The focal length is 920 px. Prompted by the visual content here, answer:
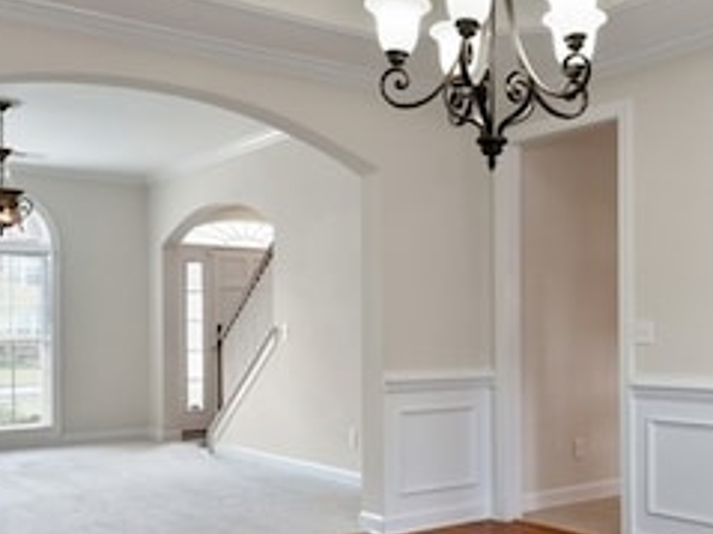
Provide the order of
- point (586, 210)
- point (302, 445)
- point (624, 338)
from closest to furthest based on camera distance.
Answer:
point (624, 338), point (586, 210), point (302, 445)

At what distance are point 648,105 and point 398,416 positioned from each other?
231 cm

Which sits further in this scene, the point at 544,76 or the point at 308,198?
the point at 308,198

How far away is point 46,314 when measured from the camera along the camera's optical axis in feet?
33.3

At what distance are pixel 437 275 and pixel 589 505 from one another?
1.90 metres

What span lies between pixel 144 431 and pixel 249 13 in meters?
6.92

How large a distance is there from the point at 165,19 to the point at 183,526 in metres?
3.01

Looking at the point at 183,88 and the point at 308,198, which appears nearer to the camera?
the point at 183,88

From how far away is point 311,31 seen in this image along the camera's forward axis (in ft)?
15.5

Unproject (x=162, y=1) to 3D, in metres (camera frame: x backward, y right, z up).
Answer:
(-4.37, -0.86, 1.20)

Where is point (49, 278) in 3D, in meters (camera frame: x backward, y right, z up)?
(-10.16, -3.16, -0.14)

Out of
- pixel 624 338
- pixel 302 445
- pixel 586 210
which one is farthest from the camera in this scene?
pixel 302 445

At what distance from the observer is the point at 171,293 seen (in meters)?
10.4

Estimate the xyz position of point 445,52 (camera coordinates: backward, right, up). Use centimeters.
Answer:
(-280, 28, 65)

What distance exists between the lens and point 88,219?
34.0ft

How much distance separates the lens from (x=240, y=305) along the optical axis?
10355 millimetres

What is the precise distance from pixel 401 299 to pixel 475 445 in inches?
42.3

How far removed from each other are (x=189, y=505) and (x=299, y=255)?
238cm

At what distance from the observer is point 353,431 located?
7047 mm

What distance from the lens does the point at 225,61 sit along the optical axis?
499cm

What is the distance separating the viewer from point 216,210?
371 inches

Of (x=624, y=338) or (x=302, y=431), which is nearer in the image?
(x=624, y=338)

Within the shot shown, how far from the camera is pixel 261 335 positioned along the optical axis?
9.41 metres
